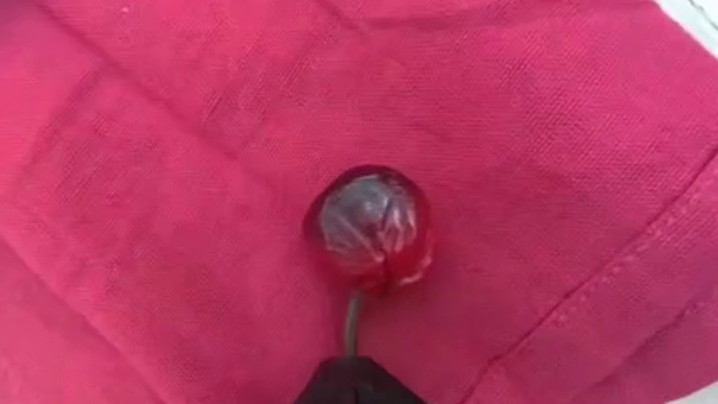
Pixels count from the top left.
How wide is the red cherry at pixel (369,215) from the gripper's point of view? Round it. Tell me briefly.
Edge to edge, the red cherry at pixel (369,215) spans 0.02 m.
